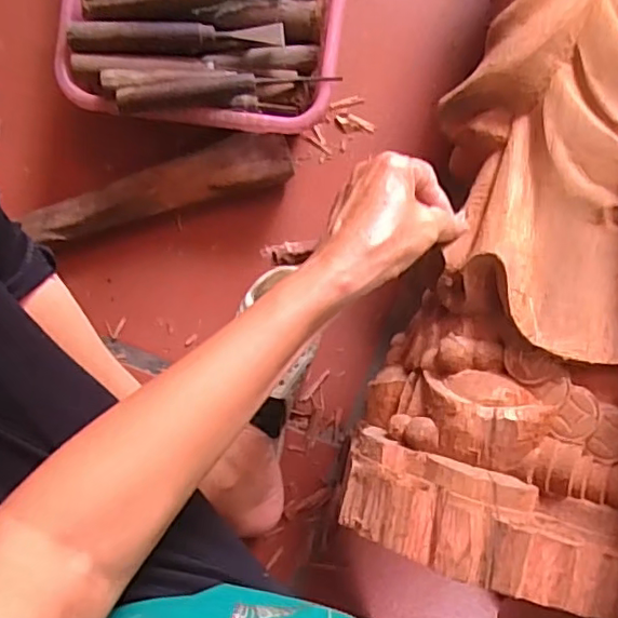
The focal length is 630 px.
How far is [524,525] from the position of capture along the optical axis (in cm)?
39.1

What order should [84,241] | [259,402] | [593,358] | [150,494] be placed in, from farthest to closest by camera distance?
[84,241] > [593,358] > [259,402] > [150,494]

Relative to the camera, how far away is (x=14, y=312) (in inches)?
13.37

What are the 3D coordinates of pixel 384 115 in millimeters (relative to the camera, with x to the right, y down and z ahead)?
(70, -182, 592)

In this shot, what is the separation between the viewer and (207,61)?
54.2 cm

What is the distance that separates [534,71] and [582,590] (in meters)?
0.338

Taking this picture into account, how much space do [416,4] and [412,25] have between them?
0.021 m

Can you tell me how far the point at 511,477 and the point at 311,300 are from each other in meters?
0.173

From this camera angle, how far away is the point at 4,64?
619 mm

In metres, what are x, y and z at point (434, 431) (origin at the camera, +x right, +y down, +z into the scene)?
(0.084, 0.082, 0.421)

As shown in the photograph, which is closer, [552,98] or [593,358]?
[593,358]

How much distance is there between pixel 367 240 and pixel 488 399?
0.132 meters

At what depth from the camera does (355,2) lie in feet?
1.965

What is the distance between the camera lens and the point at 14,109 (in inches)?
24.39

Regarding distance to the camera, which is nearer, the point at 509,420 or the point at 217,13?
the point at 509,420

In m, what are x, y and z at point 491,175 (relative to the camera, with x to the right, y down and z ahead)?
(0.133, -0.098, 0.463)

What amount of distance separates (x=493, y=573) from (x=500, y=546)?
0.018 metres

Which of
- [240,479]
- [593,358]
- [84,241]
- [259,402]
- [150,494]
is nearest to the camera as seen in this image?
[150,494]

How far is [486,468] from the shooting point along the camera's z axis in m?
0.405

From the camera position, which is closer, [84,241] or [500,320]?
[500,320]

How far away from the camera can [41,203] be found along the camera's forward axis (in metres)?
0.610

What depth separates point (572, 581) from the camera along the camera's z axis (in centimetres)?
38.3

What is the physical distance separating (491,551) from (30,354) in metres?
0.292
